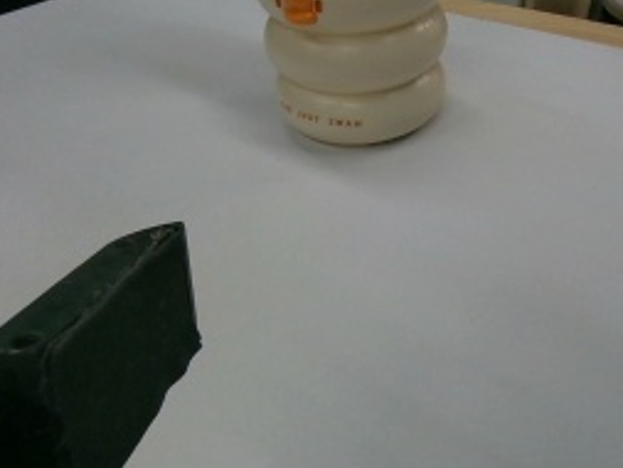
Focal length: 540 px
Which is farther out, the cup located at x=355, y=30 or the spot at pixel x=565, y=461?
The cup located at x=355, y=30 is farther.
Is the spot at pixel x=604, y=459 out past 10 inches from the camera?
nope
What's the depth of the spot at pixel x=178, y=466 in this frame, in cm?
It's about 18.2 centimetres away.
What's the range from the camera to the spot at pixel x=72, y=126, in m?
That's 0.364 metres.
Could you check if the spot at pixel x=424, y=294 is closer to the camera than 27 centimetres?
yep
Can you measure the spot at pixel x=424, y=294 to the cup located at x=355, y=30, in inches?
I get 5.2 inches.
